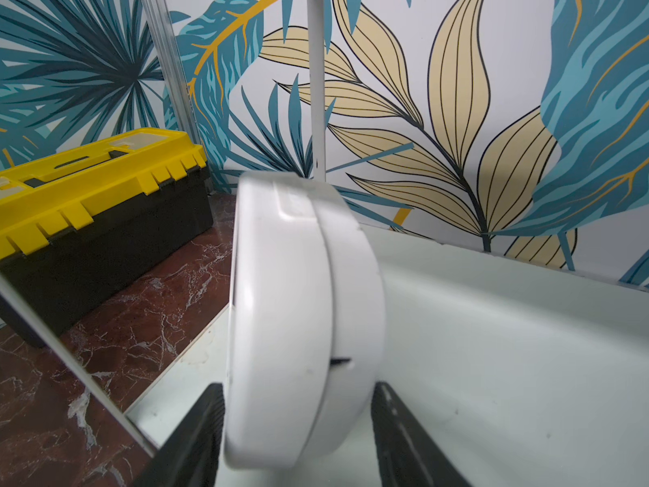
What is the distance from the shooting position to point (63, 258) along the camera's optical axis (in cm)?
32.0

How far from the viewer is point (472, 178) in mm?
467

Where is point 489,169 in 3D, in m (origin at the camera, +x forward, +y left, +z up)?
(0.451, -0.251, 0.107)

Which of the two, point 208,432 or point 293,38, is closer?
point 208,432

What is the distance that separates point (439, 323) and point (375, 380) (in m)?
0.101

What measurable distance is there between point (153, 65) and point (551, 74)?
0.694 meters

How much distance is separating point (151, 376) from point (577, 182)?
60.8 centimetres

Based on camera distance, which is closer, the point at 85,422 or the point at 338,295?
the point at 338,295

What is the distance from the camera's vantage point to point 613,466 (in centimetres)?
11.7

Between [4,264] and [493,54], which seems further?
[493,54]

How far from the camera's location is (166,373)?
0.459ft

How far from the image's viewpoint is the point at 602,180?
1.332ft

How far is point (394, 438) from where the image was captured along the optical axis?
7.9 cm

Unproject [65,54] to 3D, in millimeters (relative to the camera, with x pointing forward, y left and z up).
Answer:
(411, 437, 297)

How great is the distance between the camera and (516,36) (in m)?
0.367

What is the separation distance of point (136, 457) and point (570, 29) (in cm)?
63.6

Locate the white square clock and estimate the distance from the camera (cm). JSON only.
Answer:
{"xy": [305, 303], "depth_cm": 7.1}

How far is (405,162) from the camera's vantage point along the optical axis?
49.5 centimetres
